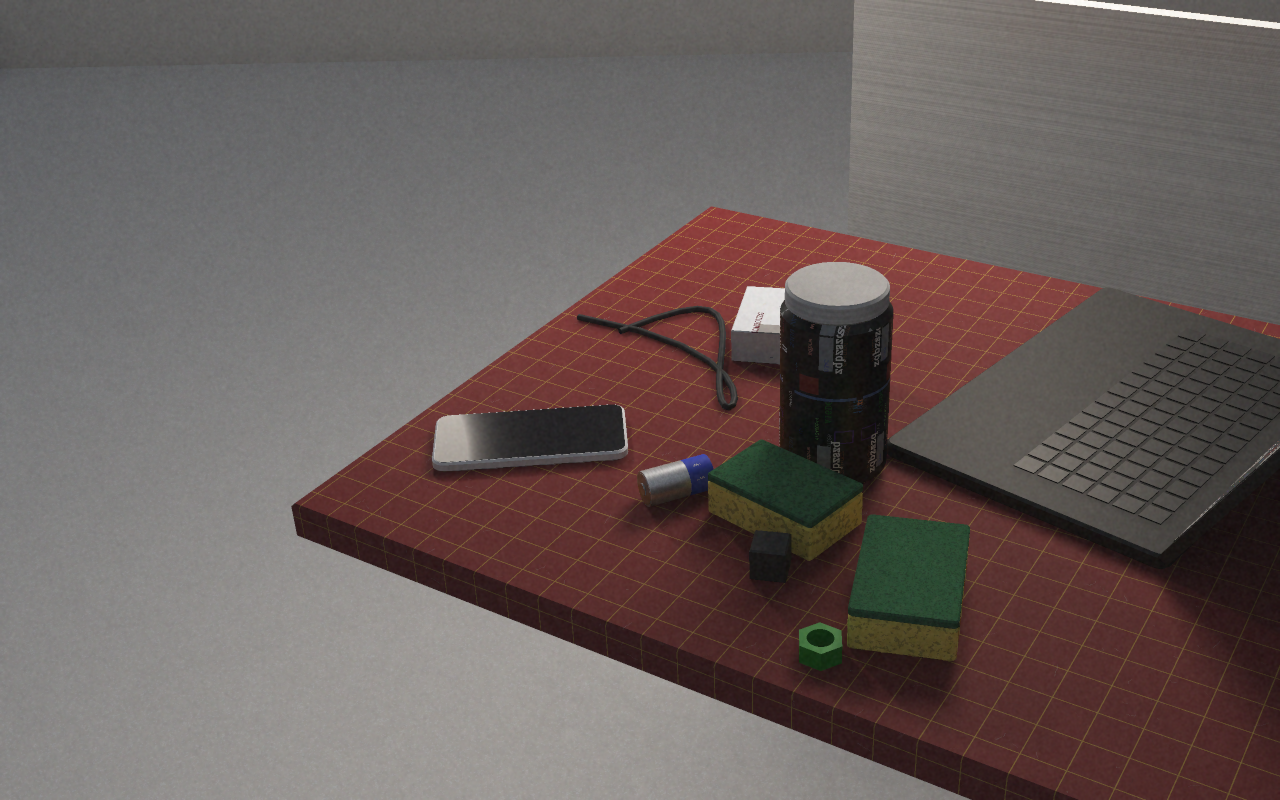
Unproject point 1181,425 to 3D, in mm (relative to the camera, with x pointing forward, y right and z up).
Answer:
(1091, 395, -19)

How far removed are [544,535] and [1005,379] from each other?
389 mm

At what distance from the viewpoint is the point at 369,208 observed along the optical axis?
3845 mm

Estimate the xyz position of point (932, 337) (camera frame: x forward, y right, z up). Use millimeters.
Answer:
(1249, 244, 52)

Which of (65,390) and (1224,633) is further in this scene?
(65,390)

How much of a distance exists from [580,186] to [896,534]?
3.035m

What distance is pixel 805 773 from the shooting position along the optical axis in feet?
6.790

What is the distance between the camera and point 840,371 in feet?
3.304

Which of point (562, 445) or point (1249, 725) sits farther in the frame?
point (562, 445)

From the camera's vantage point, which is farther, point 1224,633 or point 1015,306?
point 1015,306

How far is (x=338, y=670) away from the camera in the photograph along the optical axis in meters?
2.299

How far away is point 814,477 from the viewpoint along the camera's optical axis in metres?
1.018

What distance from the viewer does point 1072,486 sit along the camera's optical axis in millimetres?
1031

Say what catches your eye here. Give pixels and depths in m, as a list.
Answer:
- sponge [909, 587]: 0.913 m
- battery [674, 480]: 1.045 m

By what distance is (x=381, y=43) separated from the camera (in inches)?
191.47

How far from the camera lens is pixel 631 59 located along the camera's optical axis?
4.794 metres

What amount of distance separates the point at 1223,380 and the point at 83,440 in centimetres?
234.7

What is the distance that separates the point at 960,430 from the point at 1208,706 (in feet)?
0.986
